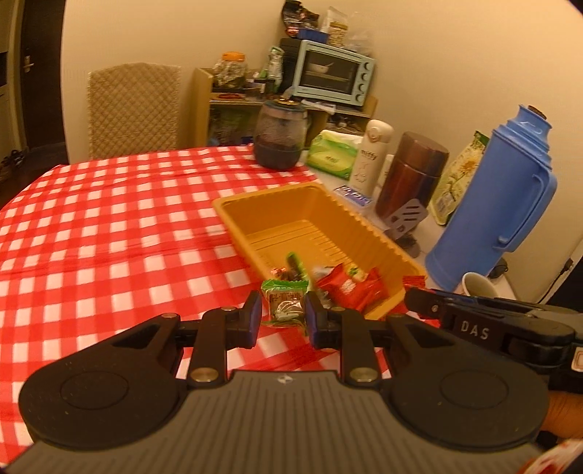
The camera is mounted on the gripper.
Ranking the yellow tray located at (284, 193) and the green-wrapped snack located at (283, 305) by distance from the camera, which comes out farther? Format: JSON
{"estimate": "yellow tray"}
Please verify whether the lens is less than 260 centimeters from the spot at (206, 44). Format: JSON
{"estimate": true}
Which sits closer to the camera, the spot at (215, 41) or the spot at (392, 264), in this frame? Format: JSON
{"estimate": "spot at (392, 264)"}
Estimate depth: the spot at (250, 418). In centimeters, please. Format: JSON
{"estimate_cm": 4.6}
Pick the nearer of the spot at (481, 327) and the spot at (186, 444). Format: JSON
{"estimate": "spot at (186, 444)"}
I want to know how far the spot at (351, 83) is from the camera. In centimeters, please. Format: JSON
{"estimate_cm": 127.0}
